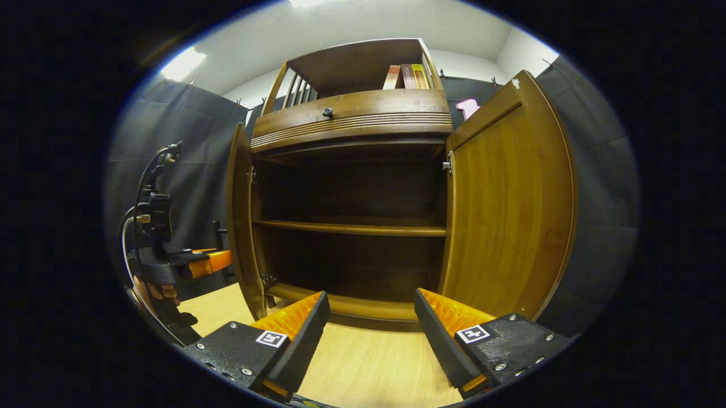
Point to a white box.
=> white box not found
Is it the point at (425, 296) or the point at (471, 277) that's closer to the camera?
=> point at (425, 296)
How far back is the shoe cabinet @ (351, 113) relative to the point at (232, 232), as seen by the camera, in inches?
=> 4.8
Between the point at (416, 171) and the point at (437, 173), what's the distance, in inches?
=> 6.4
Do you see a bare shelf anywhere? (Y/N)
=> Y
